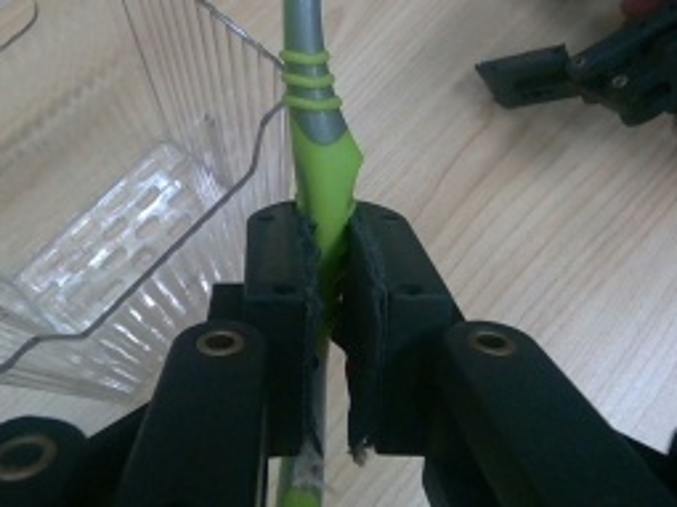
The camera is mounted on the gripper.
Operator: For this image, determine the depth of the surface at (x=471, y=91). (in inches)
Robot: ~10.9in
Operator: Distance of the surface at (x=534, y=349) from the lens? (in inches)
Robot: ~3.0in
Operator: Let me check the distance from the surface at (x=123, y=149) to the surface at (x=415, y=25). (in inches)
Robot: ~6.2in
